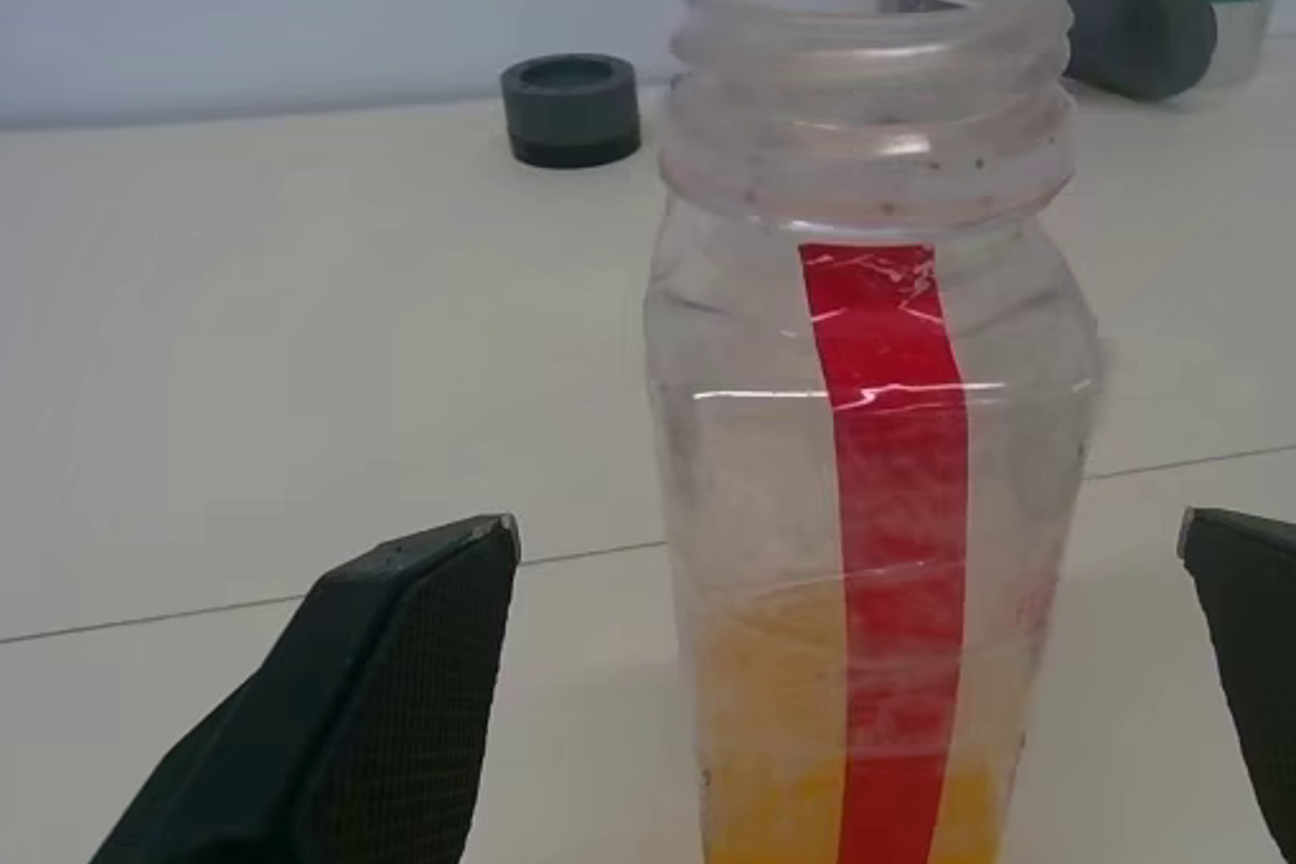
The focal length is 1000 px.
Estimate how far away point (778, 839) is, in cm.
12.5
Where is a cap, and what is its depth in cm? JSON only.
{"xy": [573, 102], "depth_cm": 43.8}
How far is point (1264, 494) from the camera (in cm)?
26.6
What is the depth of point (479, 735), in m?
0.089
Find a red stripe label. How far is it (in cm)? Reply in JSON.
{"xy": [893, 382], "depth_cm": 9.2}
